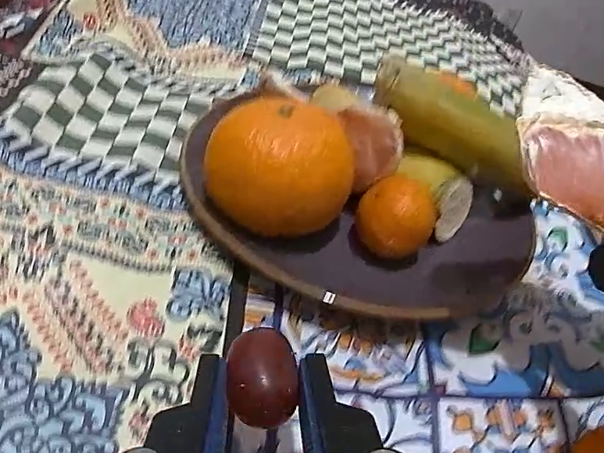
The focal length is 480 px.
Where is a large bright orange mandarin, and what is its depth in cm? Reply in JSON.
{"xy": [280, 162], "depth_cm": 18.6}
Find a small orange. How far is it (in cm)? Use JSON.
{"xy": [397, 215], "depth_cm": 20.0}
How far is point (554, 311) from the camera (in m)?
0.21
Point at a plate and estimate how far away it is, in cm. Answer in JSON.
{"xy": [453, 278], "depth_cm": 20.8}
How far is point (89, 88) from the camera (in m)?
0.26
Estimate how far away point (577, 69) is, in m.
1.67
